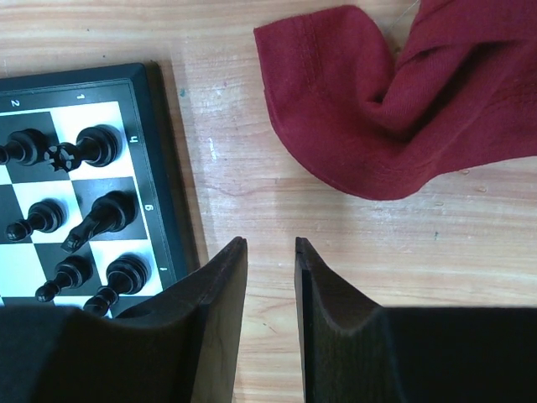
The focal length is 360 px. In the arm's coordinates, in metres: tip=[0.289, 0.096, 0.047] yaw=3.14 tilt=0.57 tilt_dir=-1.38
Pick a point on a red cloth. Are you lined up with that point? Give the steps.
Red cloth: at (399, 132)
Going straight down, the gripper lands at: (280, 220)
Gap right in the picture ≈ 0.047 m
Gap up in the picture ≈ 0.049 m
Picture right, in the arm's axes = (cos(yaw), sin(yaw)) = (cos(3.14), sin(3.14)) = (-1.000, 0.002)
Picture up, in the arm's axes = (-sin(yaw), cos(yaw)) = (-0.002, -1.000)
Move = gap right · picture right + gap up · picture up = 0.047 · (-1.000, 0.002) + 0.049 · (-0.002, -1.000) = (-0.047, -0.049) m
Goal = tip + move = (0.289, 0.096) + (-0.047, -0.049) = (0.242, 0.047) m
Length of the move = √((-0.047)² + (-0.049)²) = 0.068 m
Lined up (within 0.02 m)? 0.068 ≥ 0.02, so no
